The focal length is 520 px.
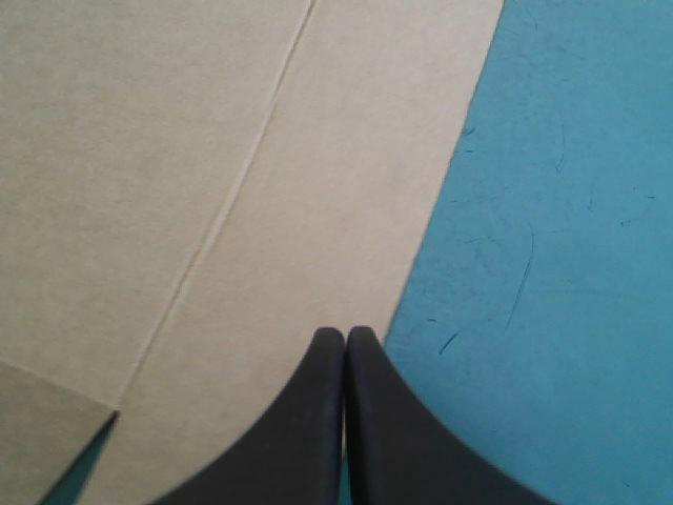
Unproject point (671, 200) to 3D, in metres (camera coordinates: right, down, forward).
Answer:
(0.144, -0.012, 0.225)

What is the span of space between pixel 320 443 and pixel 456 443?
20 mm

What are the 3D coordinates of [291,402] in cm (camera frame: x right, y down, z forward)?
(-0.7, 2.9, 8.6)

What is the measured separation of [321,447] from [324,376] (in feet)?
0.073

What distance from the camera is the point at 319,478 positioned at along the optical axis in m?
0.064

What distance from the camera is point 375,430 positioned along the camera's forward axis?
0.077 meters

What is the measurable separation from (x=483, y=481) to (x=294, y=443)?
0.026 meters

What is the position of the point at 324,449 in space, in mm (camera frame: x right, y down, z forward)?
(-2, 31, 72)

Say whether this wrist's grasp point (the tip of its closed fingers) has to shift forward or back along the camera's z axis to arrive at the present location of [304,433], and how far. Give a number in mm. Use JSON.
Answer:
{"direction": "back", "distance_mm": 46}

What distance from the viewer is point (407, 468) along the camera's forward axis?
0.067m

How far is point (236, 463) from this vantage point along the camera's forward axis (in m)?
0.068

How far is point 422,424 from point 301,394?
0.021 metres

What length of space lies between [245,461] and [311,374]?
2.7 centimetres

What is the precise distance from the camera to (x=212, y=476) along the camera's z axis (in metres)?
0.065

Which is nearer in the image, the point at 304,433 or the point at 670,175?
the point at 304,433

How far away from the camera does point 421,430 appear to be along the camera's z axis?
77 mm

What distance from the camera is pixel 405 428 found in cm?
7.8

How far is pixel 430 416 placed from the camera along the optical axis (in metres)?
0.083

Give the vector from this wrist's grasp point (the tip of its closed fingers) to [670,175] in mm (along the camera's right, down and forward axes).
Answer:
(145, -55, 107)

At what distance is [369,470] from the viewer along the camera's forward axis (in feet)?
0.221
